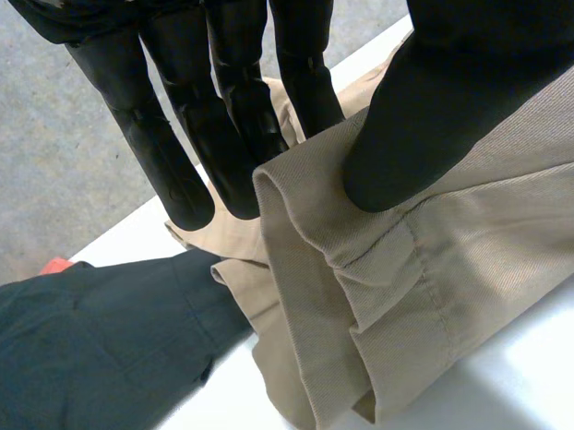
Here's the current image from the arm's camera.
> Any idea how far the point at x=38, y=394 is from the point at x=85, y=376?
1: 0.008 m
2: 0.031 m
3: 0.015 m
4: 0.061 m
2
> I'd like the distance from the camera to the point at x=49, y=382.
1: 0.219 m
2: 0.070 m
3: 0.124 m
1
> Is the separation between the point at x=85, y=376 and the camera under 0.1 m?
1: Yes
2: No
2
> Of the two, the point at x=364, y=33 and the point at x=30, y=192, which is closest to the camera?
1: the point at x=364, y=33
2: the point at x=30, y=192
2
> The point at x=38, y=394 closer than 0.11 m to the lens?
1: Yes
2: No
2
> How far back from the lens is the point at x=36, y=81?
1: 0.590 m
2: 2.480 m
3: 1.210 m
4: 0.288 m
1
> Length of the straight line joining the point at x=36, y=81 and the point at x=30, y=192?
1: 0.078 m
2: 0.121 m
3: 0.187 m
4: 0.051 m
3
